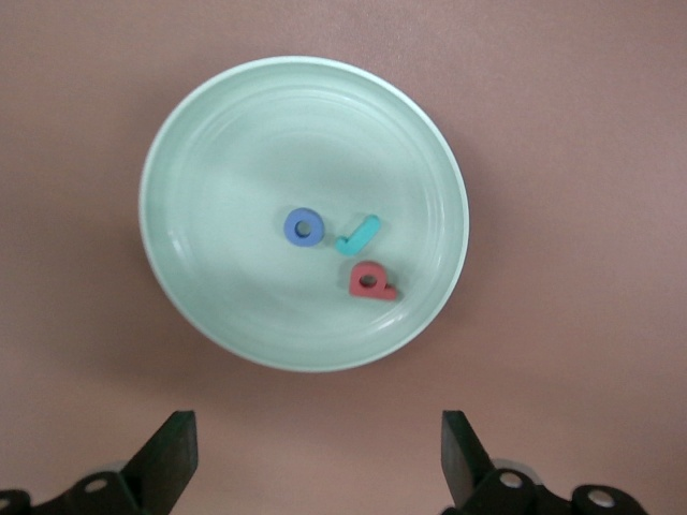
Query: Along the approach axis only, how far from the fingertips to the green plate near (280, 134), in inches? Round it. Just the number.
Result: 4
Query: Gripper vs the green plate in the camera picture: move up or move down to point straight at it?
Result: up
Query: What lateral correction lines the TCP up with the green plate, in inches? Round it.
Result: 1 left
